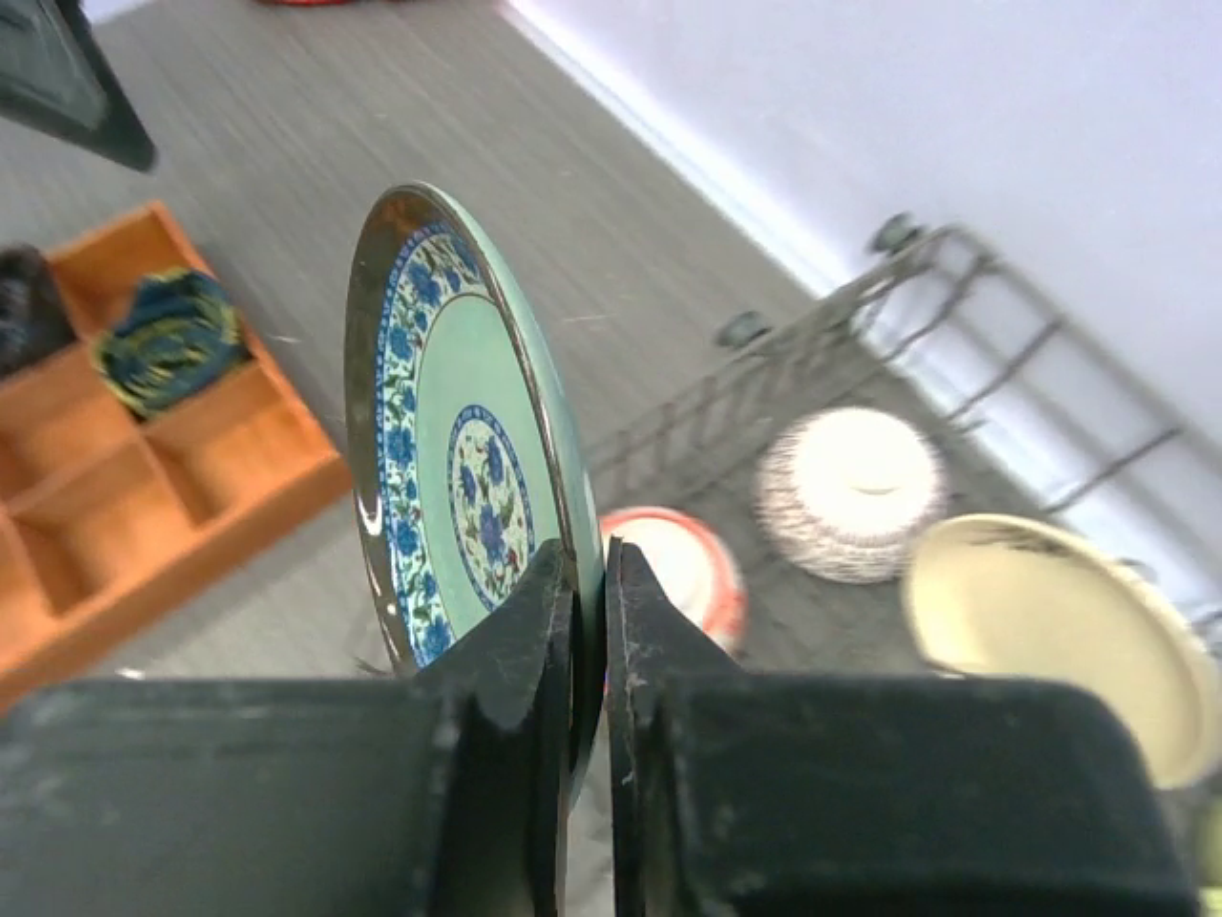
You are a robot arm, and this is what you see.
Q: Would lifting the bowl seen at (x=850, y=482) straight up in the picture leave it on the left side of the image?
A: no
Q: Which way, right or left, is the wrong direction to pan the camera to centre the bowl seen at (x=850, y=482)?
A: left
